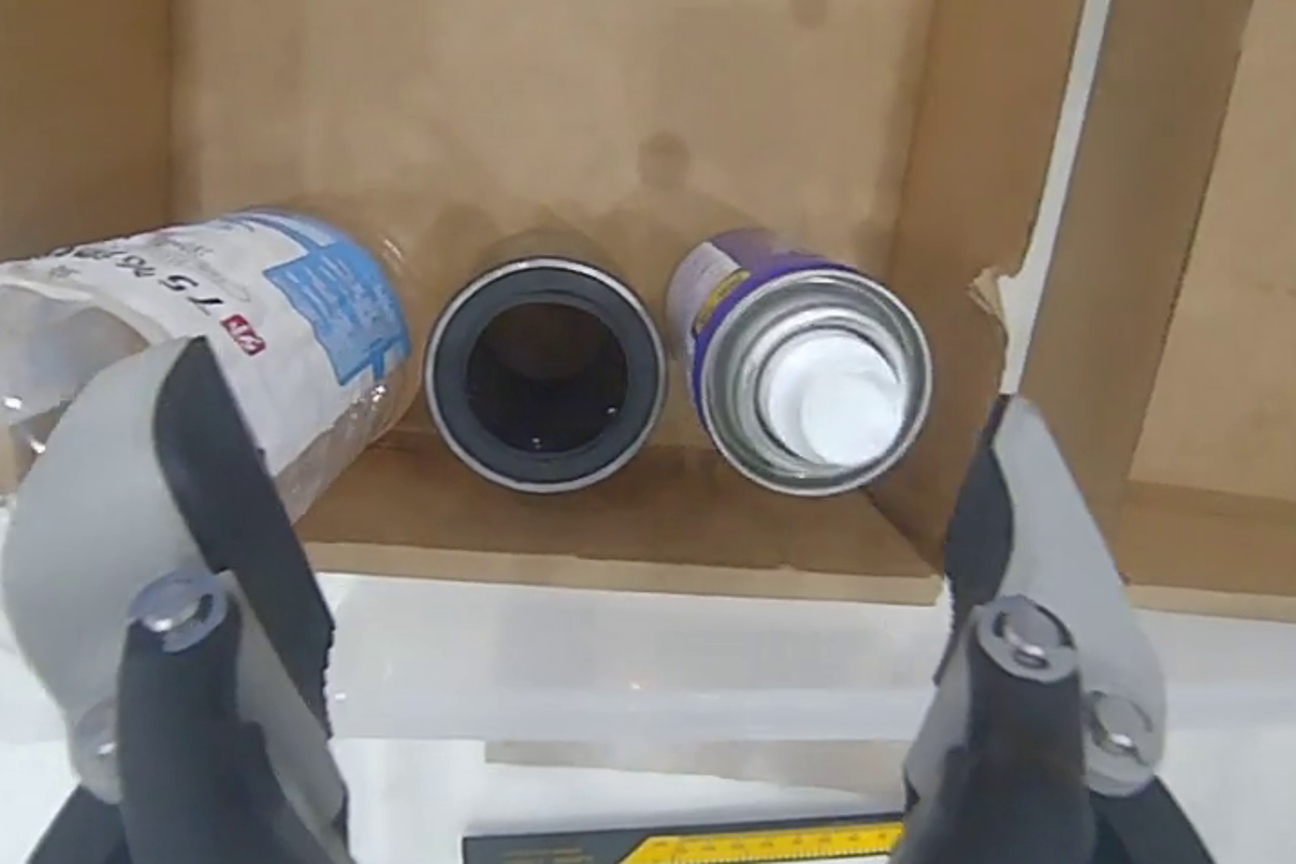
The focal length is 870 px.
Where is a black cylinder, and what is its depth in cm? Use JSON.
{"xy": [544, 372], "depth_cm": 19.6}
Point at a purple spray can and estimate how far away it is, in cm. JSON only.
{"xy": [816, 383], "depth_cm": 14.8}
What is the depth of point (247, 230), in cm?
18.9
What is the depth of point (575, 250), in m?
0.245
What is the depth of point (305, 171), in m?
0.234
